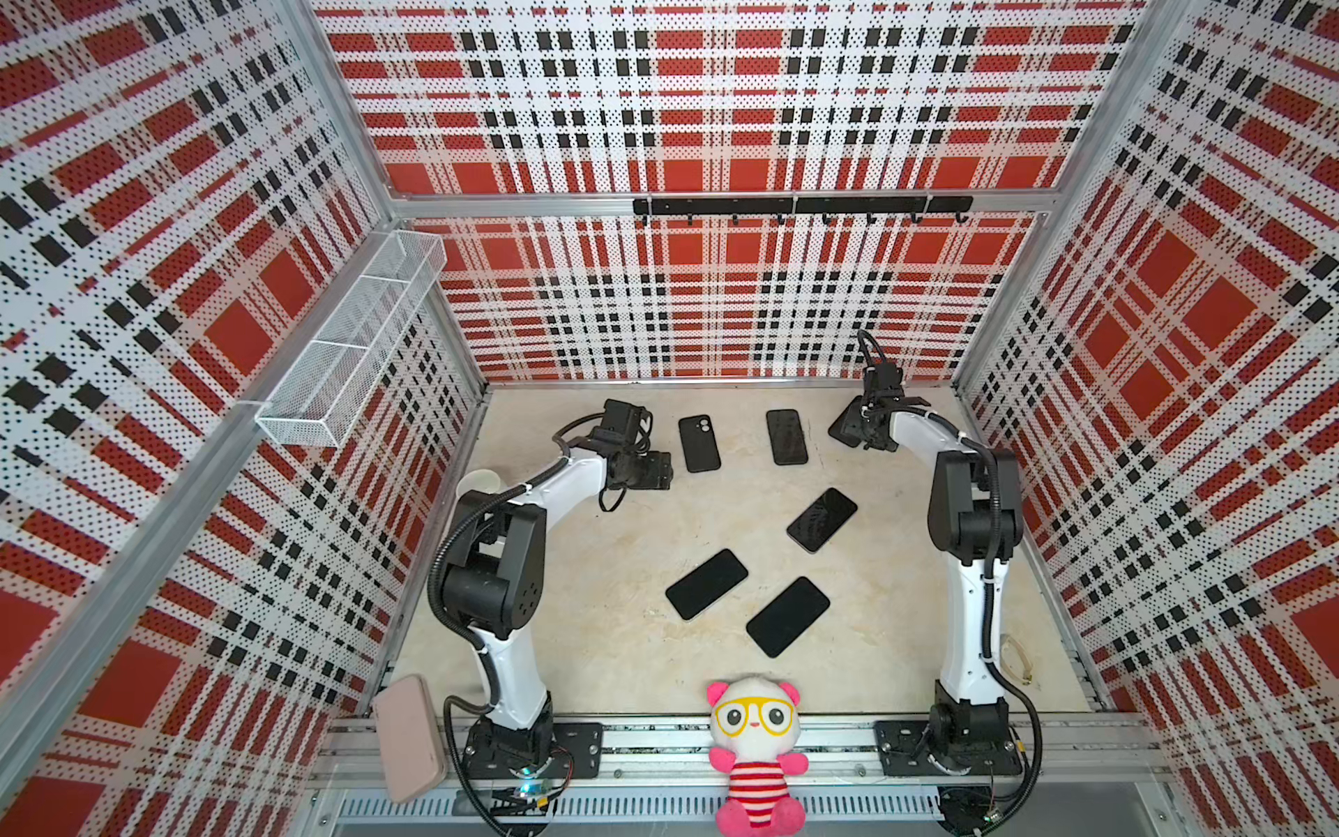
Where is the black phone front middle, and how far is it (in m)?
(723, 570), 0.930 m
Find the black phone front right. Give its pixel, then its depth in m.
(800, 602), 0.895 m
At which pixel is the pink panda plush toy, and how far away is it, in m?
(754, 723), 0.701 m
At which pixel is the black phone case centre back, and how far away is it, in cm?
(701, 451), 110.0 cm
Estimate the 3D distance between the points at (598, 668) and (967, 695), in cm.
53.8
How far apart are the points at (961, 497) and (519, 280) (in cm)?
90.4
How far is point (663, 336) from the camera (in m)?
1.196
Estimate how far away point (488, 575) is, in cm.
51.3
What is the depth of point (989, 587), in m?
0.622
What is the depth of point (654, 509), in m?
1.018
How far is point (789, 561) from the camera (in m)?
0.948
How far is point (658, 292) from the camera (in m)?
1.096
